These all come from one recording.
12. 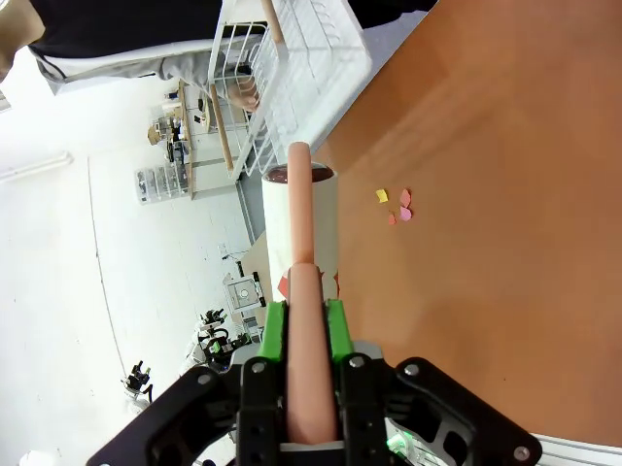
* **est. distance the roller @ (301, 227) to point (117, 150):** 6.30 m
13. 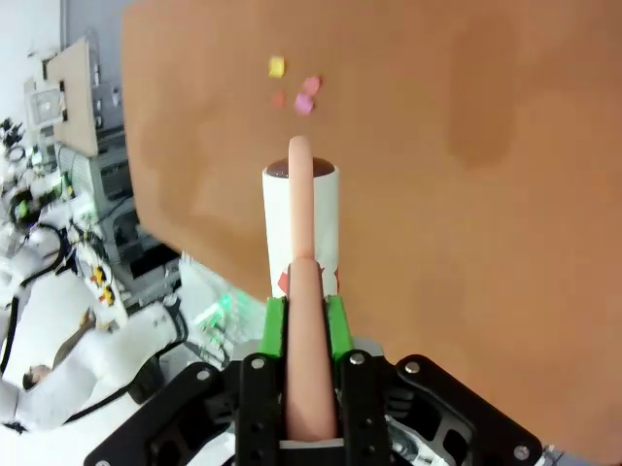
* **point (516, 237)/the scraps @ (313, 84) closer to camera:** Point (516, 237)
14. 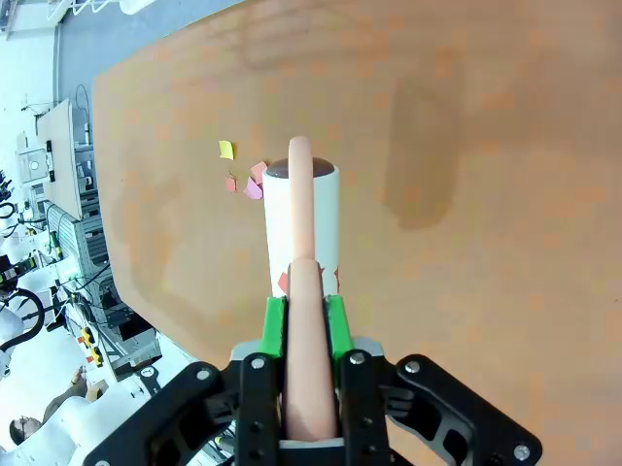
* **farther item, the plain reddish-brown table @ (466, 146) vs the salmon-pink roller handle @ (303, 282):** The plain reddish-brown table
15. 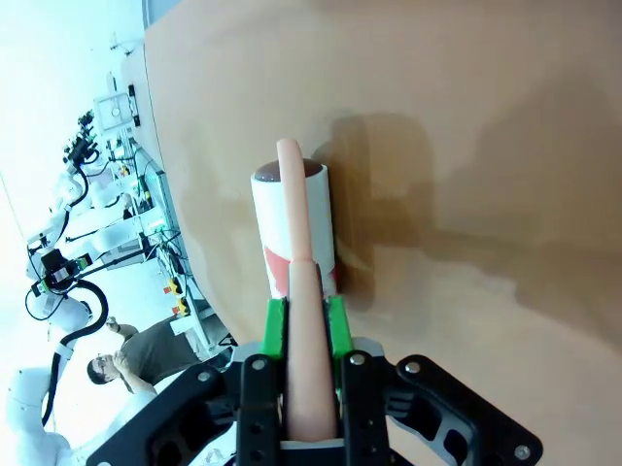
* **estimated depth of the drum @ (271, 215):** 0.19 m
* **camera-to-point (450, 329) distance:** 0.18 m
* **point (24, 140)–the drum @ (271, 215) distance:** 5.30 m
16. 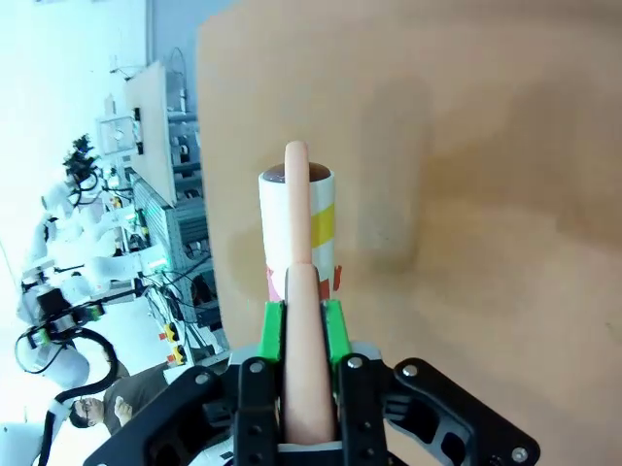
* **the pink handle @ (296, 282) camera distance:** 0.16 m
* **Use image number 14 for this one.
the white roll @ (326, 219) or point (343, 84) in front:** The white roll @ (326, 219)
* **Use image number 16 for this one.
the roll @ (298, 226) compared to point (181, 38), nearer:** The roll @ (298, 226)
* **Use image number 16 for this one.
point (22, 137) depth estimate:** 3.36 m
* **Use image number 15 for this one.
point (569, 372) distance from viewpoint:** 0.12 m
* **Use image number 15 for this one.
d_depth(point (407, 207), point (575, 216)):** 0.07 m
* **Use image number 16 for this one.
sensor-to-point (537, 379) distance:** 0.18 m
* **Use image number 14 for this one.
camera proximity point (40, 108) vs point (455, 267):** Point (455, 267)
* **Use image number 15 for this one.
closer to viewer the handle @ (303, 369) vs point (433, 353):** The handle @ (303, 369)
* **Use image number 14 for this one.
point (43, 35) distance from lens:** 3.44 m
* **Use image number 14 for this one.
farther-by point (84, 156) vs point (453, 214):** 1.89 m
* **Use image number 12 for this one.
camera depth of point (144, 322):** 4.94 m
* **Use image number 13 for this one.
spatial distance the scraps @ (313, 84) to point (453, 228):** 0.24 m
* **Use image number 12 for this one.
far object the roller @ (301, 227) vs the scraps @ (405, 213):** The scraps
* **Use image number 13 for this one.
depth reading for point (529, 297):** 0.33 m
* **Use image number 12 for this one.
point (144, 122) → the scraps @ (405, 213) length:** 5.75 m
